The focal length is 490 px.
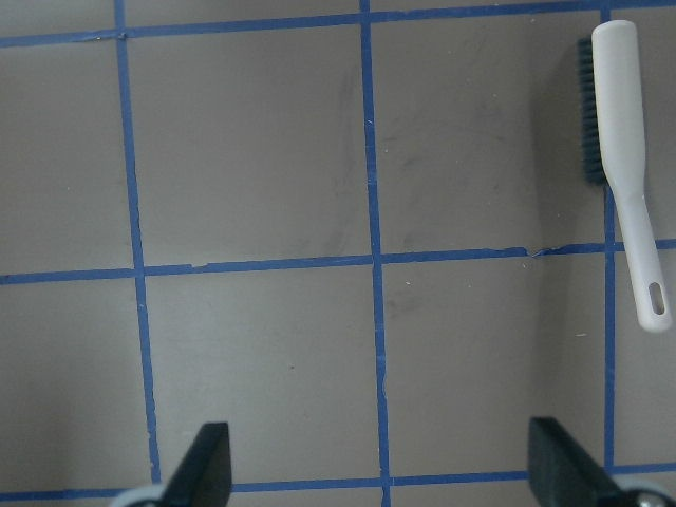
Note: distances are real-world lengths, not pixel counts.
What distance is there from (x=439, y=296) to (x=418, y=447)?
0.534ft

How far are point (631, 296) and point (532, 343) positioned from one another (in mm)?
112

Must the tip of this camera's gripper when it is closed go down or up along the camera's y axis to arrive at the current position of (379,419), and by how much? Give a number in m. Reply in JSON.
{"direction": "down", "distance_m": 0.119}

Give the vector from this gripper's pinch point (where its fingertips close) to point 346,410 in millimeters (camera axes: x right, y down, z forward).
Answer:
(-8, 108, 354)

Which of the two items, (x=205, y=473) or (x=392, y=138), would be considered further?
(x=392, y=138)

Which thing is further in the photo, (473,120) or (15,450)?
(15,450)

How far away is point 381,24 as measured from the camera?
480 mm

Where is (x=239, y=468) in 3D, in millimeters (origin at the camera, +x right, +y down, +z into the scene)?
(-112, 233, 520)

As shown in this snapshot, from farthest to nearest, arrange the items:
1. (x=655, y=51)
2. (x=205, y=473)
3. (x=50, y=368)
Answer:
1. (x=50, y=368)
2. (x=655, y=51)
3. (x=205, y=473)

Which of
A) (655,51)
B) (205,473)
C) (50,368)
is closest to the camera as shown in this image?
(205,473)

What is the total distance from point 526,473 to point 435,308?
0.204m

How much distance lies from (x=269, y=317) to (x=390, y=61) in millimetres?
285

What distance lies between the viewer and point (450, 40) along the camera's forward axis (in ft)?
1.576

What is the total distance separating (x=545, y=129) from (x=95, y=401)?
0.544 metres

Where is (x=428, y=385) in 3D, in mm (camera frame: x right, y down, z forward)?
(88, 141, 511)

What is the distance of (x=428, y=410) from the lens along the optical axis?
0.513m

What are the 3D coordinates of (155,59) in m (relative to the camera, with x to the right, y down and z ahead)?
(-0.188, -0.190, 0.485)

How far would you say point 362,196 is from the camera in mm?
495

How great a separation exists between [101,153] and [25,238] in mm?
119

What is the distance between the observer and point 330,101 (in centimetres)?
48.7

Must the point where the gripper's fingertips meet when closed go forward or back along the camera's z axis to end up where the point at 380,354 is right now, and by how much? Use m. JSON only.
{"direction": "forward", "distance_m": 0.349}

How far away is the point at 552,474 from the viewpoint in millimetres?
128

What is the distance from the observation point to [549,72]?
0.482 metres

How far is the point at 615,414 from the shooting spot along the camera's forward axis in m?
0.512

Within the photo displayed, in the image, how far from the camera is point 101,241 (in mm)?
501

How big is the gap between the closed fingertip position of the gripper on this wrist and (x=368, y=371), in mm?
357
